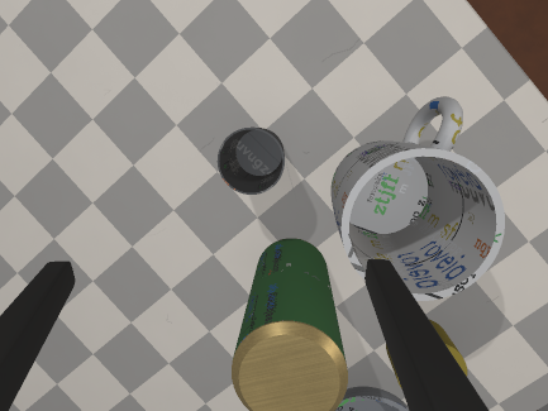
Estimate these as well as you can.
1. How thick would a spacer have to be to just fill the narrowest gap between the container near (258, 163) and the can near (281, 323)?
1.8 inches
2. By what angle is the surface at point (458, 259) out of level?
90°
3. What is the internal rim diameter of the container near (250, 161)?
1.5 inches
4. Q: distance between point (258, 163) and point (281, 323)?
5.5 inches
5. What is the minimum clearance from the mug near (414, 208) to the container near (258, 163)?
1.3 inches
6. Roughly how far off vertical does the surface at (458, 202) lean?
1°
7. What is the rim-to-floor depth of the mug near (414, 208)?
3.8 inches
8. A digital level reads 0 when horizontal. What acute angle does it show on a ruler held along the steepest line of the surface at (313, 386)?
0°
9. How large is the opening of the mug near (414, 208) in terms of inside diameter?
2.7 inches
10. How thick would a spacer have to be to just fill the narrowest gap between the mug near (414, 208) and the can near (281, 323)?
0.9 inches
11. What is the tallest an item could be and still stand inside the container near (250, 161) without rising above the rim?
2.2 inches
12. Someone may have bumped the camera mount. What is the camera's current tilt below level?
77°
